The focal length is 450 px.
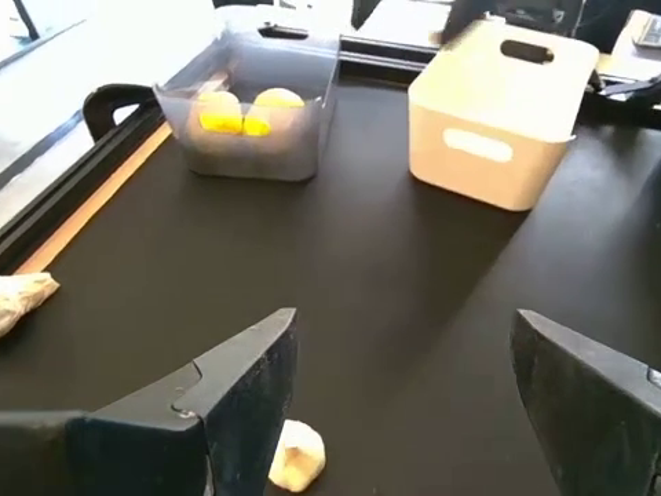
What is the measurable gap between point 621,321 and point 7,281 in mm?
420

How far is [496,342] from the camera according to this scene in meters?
0.295

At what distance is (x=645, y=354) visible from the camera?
28.6 cm

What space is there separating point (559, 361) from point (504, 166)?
11.79 inches

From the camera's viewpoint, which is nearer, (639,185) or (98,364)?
(98,364)

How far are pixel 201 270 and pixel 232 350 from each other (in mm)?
271

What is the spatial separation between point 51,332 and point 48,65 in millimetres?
2508

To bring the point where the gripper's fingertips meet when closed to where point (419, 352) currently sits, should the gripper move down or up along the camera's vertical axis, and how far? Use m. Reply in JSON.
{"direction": "down", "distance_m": 0.049}

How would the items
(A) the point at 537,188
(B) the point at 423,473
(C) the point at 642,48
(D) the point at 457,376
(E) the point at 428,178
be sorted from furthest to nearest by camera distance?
(C) the point at 642,48, (E) the point at 428,178, (A) the point at 537,188, (D) the point at 457,376, (B) the point at 423,473

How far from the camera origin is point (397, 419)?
263 millimetres

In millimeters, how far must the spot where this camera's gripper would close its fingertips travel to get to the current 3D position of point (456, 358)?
199

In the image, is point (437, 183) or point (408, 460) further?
point (437, 183)

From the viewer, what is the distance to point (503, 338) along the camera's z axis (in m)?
0.298

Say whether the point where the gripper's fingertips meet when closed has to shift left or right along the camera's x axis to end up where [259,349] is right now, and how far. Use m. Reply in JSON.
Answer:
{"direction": "left", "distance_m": 0.032}

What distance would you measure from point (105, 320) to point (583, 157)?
1.467ft

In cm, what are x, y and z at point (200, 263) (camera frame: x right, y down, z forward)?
(-9.8, 1.2, 34.7)

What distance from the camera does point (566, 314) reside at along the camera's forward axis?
30.9 centimetres

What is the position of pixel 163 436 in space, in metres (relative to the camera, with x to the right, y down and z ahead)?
(-0.019, 0.022, 0.052)

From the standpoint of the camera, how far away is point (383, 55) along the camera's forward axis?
0.563 metres

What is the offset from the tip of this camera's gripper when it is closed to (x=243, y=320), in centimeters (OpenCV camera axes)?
(-7.8, 3.0, 20.4)

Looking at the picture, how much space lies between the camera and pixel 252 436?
0.077 m

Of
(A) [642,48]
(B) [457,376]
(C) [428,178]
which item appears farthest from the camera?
(A) [642,48]

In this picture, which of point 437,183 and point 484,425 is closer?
point 484,425

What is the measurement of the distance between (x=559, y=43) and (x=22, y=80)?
249.0 centimetres

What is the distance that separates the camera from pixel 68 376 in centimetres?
28.6

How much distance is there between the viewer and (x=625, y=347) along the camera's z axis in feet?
0.952

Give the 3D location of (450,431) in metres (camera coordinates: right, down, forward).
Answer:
(0.071, 0.109, 0.257)
